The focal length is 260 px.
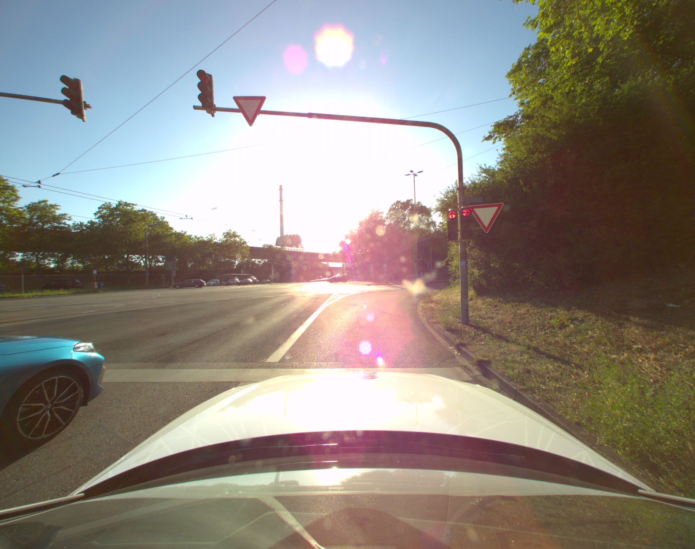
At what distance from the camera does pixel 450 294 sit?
13.7m

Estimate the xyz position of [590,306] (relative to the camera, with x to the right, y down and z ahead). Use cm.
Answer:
(517, 72, 565)

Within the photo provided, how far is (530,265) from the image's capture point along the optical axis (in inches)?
298

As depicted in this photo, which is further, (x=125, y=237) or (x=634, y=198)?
(x=125, y=237)

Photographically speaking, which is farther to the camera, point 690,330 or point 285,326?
point 285,326

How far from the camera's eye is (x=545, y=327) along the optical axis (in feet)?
18.4

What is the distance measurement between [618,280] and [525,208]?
2688mm

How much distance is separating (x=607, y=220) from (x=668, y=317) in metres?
3.69

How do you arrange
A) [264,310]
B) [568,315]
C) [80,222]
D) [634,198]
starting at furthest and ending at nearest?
[80,222]
[264,310]
[634,198]
[568,315]

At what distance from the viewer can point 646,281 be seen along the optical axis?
216 inches

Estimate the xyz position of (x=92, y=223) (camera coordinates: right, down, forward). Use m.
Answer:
(-60.42, -11.35, 60.56)

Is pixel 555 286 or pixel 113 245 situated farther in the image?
pixel 113 245

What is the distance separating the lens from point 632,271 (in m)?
6.21

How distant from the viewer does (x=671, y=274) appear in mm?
5496

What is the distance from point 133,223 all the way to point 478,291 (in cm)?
6561

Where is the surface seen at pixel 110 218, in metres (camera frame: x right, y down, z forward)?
(-49.35, -10.97, 53.15)

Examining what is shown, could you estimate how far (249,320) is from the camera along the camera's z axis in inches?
352

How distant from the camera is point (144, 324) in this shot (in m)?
8.50

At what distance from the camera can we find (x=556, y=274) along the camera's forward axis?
7415 mm

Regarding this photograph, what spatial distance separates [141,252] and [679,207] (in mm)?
71677

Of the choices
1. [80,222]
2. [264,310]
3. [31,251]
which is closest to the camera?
[264,310]

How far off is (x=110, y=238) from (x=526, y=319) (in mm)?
73833

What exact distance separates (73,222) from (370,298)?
3111 inches
